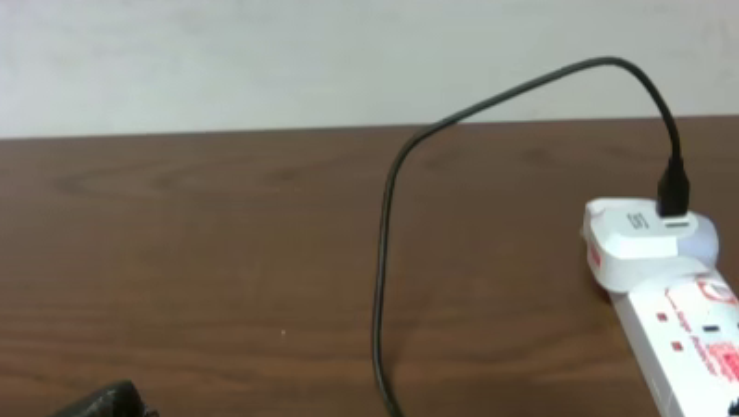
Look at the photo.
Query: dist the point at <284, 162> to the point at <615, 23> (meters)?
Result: 0.340 meters
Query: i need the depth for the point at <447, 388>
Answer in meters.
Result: 0.312 meters
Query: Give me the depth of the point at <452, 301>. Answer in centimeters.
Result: 37.2 centimeters
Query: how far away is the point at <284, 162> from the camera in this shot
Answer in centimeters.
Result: 56.1 centimeters
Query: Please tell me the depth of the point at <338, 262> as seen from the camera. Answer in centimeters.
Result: 41.8 centimeters
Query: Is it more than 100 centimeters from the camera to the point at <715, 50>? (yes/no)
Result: No
